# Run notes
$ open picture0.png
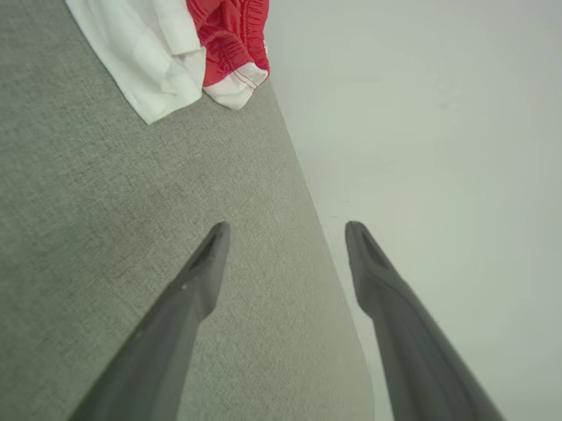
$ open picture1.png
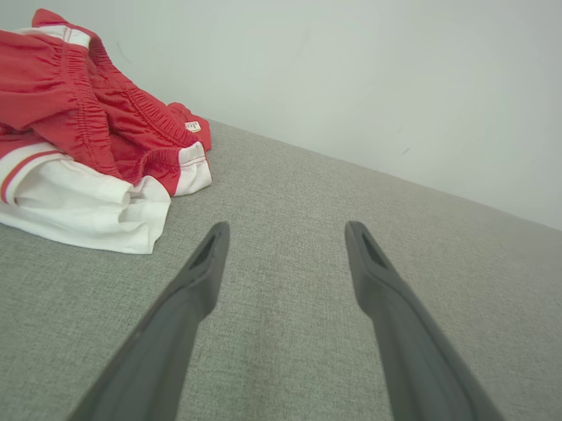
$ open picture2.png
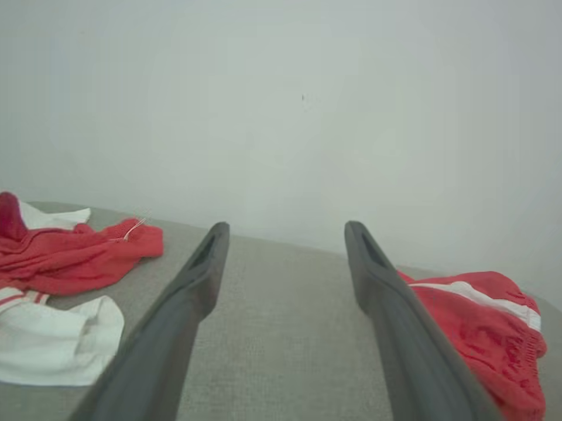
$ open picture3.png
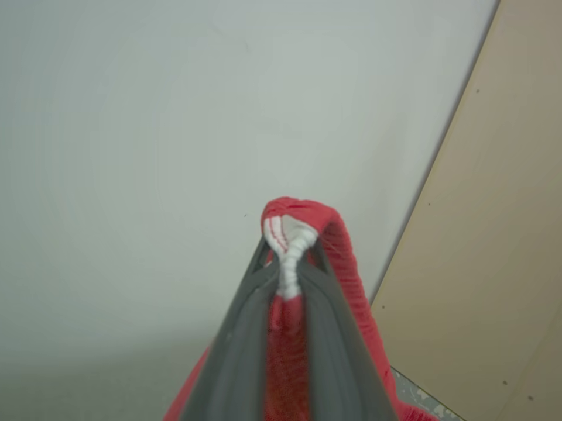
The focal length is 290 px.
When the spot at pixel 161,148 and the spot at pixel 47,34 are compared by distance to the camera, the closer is the spot at pixel 47,34.
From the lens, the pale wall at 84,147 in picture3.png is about 398mm away.
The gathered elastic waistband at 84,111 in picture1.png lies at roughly 186mm from the camera.
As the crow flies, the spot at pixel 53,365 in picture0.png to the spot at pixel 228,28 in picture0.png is 221mm.
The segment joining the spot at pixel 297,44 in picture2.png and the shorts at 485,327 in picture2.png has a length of 533mm.
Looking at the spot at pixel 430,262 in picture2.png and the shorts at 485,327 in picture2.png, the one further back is the spot at pixel 430,262 in picture2.png.
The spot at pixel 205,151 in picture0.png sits 200mm from the camera.
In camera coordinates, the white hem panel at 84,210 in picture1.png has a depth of 189mm.
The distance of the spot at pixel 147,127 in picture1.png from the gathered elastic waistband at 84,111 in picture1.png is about 81mm.
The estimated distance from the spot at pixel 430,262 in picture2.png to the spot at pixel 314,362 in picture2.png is 585mm.
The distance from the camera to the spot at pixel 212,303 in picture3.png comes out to 644mm.
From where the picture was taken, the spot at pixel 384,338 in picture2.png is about 72mm away.
